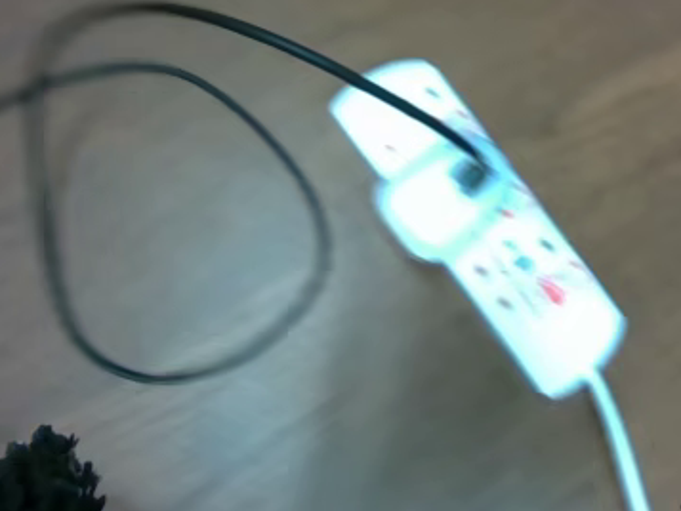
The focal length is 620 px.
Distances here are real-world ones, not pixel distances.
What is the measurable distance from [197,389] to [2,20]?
0.247 m

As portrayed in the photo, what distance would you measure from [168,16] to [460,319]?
0.252 m

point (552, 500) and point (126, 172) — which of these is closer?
point (552, 500)

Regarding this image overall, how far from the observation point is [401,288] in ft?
1.186

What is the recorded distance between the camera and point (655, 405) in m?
0.350

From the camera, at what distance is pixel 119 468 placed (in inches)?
14.06

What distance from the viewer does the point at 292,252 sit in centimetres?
36.5

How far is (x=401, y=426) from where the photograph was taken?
1.163ft

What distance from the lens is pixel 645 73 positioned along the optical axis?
1.213ft

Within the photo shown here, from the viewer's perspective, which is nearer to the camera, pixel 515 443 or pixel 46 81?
pixel 515 443

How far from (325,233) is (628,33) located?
0.230 meters

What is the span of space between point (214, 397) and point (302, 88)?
18.7 centimetres

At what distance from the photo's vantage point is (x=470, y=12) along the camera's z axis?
376mm

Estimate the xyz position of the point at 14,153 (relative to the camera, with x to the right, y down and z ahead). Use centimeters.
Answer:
(-18.7, -5.9, 37.6)

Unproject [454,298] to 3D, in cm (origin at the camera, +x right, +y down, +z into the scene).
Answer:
(6.8, 2.5, 36.0)

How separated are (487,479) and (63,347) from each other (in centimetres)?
25.1

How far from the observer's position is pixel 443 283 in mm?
361

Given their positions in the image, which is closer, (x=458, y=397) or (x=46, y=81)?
(x=458, y=397)

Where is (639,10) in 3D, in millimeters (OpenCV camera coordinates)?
(191, -156, 373)

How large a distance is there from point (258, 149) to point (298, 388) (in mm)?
141

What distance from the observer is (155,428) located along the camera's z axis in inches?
14.12
